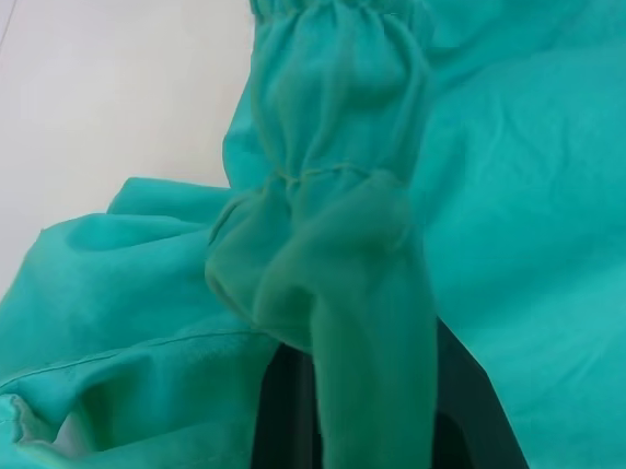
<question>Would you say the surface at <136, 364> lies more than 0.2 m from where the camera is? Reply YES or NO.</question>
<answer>NO</answer>
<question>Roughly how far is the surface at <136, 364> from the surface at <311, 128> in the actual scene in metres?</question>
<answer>0.063 m</answer>
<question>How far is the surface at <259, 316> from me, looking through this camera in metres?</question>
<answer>0.065 m</answer>
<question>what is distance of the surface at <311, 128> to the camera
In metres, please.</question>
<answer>0.071 m</answer>
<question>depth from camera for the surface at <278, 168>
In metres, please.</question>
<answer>0.072 m</answer>
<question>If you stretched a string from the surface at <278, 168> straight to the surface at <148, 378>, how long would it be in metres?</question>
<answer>0.055 m</answer>
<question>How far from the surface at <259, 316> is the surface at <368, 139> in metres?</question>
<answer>0.033 m</answer>
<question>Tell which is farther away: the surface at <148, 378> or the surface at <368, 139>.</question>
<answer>the surface at <148, 378></answer>
